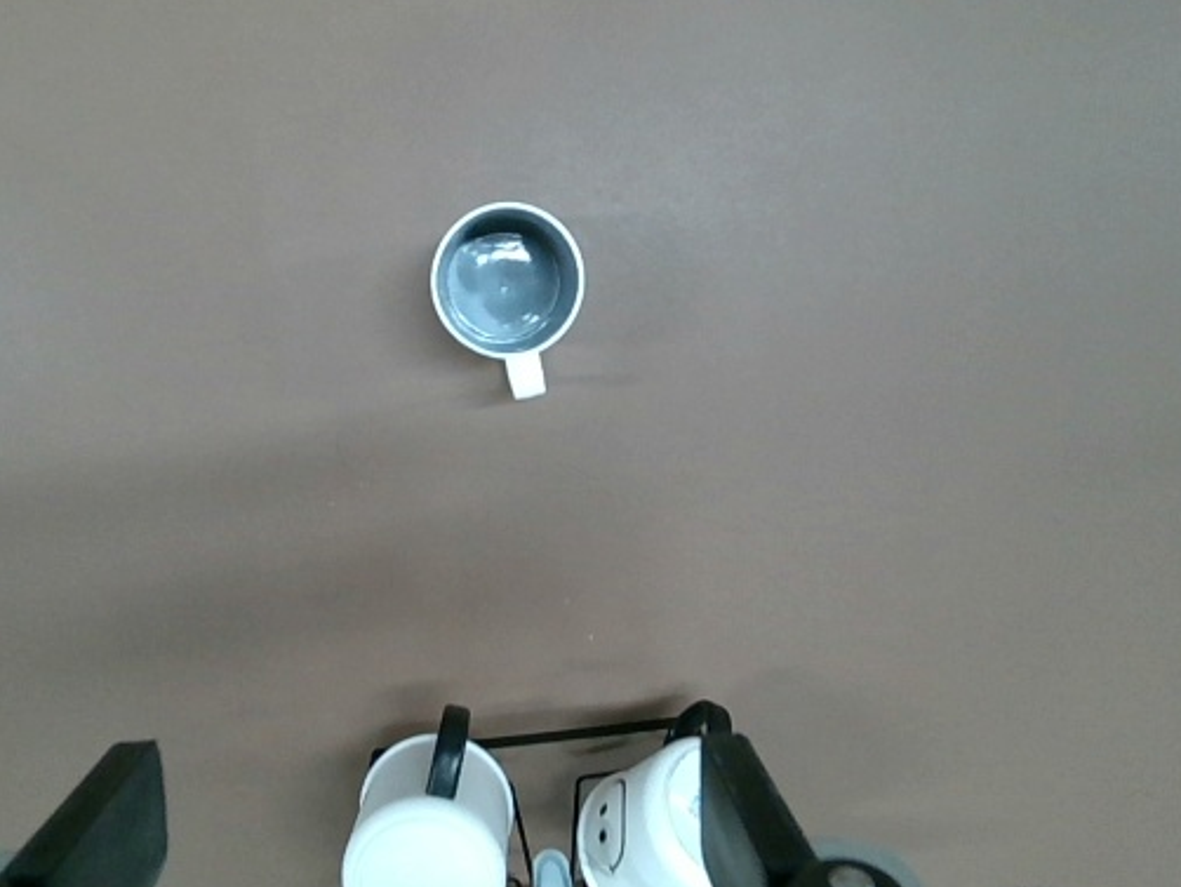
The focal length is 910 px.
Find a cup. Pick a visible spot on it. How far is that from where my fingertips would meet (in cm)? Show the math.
Where the fingertips would meet: pixel (432, 754), depth ≈ 16.4 cm
Cup: pixel (426, 852), depth ≈ 46.6 cm
Forward = object depth - fingertip depth = 46.6 - 16.4 = 30.2 cm
Right of the fingertips ≈ -2.3 cm
Down from the fingertips ≈ 16.2 cm
Distance = √(forward² + right² + down²) = √(30.2² + (-2.3)² + 16.2²) = 34.3 cm
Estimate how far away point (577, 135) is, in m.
0.57
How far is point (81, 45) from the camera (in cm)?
56.4
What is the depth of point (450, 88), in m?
0.57
